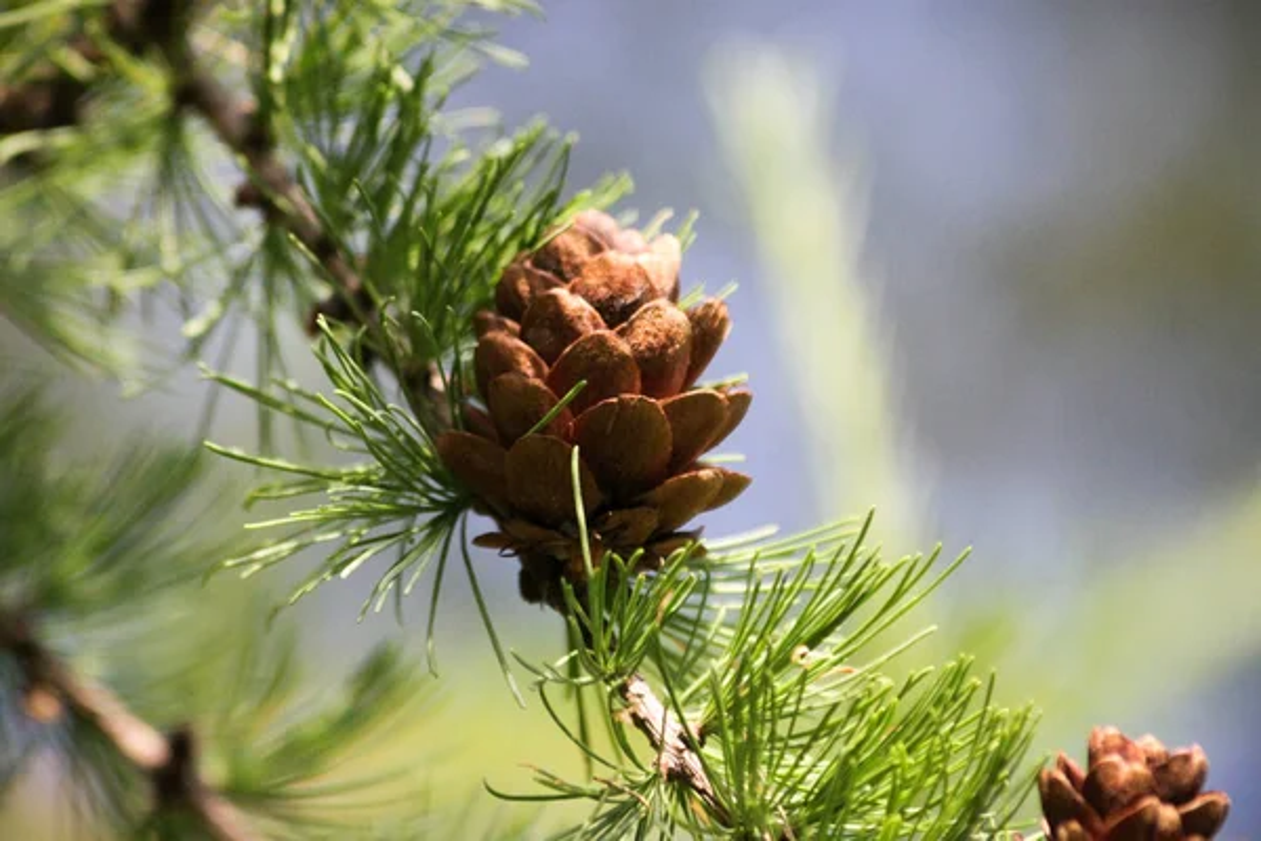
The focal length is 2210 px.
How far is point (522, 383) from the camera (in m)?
0.175
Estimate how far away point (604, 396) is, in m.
0.176
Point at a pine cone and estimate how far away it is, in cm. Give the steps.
Position in the image: (614, 411)
Edges: (555, 604), (610, 217)
Size in the image = sqrt((610 - 555)**2 + (604 - 217)**2) = 391 px
Real size ~ 3.1 cm
Depth = focal length * real size / size in the image = 2210 * 3.1 / 391 = 17.5 cm
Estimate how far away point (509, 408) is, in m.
0.176
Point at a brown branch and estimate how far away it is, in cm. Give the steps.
Position in the image: (671, 745)
Edges: (625, 680), (728, 825)
Size in the image = sqrt((728 - 625)**2 + (825 - 680)**2) = 178 px
Real size ~ 1.4 cm
Depth = focal length * real size / size in the image = 2210 * 1.4 / 178 = 17.4 cm
